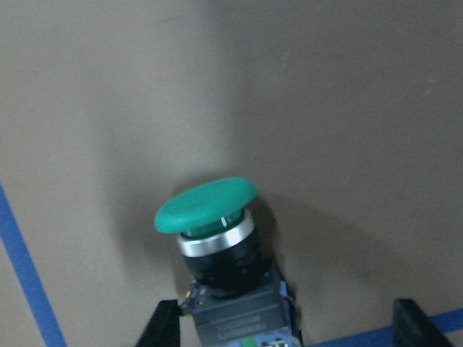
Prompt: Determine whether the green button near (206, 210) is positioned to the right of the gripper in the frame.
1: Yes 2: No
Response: 2

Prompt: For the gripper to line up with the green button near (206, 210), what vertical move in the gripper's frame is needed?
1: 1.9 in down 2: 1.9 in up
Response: 2

